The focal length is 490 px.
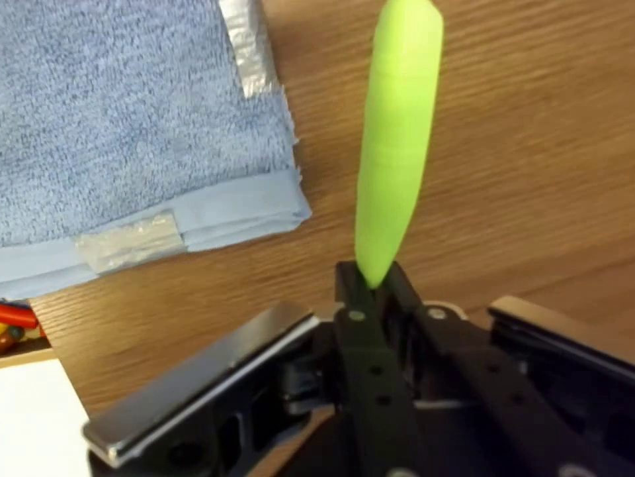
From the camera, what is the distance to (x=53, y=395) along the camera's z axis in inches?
41.08

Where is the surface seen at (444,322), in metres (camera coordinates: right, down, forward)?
(0.032, 0.021, 0.124)

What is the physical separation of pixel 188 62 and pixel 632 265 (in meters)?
0.247

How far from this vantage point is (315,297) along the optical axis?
265mm

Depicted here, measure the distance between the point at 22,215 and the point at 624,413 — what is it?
0.790 ft

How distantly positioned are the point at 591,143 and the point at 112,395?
29.3 centimetres

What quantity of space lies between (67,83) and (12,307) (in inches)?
32.86

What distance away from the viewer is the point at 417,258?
0.260m

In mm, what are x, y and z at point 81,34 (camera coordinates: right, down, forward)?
(-99, -86, 199)

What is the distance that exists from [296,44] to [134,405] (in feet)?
0.592

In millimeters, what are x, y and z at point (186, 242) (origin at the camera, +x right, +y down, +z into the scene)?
(-65, 2, 238)

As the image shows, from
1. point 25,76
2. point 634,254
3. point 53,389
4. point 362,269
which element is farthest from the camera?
point 53,389

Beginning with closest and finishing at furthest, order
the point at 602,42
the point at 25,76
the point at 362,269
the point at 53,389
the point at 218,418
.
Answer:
the point at 218,418 < the point at 362,269 < the point at 25,76 < the point at 602,42 < the point at 53,389

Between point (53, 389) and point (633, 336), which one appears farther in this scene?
point (53, 389)

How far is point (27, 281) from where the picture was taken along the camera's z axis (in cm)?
23.5

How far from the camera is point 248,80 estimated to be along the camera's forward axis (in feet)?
0.682

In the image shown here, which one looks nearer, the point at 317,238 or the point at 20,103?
the point at 20,103

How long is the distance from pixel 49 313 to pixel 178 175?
118 millimetres

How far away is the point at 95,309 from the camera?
0.865 feet

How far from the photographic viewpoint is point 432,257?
0.261 m

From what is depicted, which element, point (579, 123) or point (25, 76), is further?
point (579, 123)

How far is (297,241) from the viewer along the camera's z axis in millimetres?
254

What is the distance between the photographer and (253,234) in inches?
9.42
